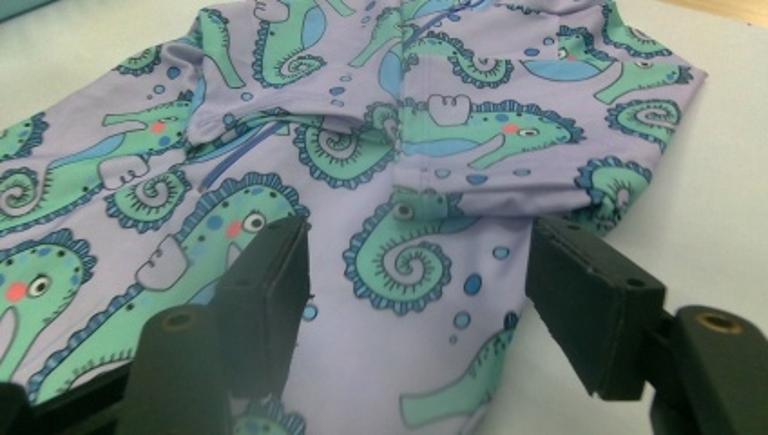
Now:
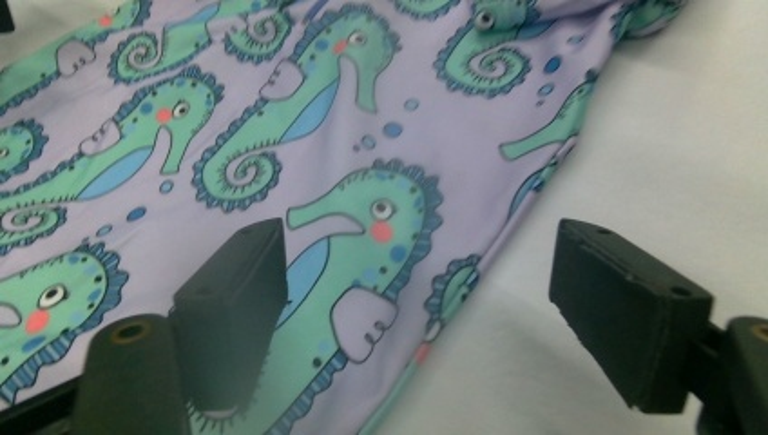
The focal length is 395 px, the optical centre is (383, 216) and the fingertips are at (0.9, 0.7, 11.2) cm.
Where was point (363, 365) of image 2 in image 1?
out of view
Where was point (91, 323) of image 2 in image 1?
out of view
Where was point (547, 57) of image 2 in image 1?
[469, 269]
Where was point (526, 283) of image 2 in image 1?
out of view
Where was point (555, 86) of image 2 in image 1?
[472, 318]
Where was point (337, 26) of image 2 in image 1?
[236, 200]
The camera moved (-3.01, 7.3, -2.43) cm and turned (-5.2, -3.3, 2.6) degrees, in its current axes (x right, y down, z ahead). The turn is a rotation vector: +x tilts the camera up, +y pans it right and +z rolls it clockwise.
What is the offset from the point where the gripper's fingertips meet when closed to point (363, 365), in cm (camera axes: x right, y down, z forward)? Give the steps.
Same point in image 1: out of view, so can't triangulate
Depth ≈ 12.0 cm
Right of the camera = (x − centre x) × depth / focal length = (363 − 383) × 12.0 / 395 = -0.6 cm
Down from the camera = (y − centre y) × depth / focal length = (365 − 216) × 12.0 / 395 = 4.5 cm
From the fingertips = (right, down, depth) − fingertips = (-0.6, 4.5, 12.0) − (0.9, 0.7, 11.2) = (-1.5, 3.8, 0.8) cm
Between the fingers? no
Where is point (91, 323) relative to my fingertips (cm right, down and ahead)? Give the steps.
Same point in image 1: out of view, so can't triangulate
Depth ≈ 13.5 cm
Right of the camera = (x − centre x) × depth / focal length = (91 − 383) × 13.5 / 395 = -10.0 cm
Down from the camera = (y − centre y) × depth / focal length = (323 − 216) × 13.5 / 395 = 3.7 cm
From the fingertips = (right, down, depth) − fingertips = (-10.0, 3.7, 13.5) − (0.9, 0.7, 11.2) = (-10.9, 3.0, 2.3) cm
Between the fingers? no
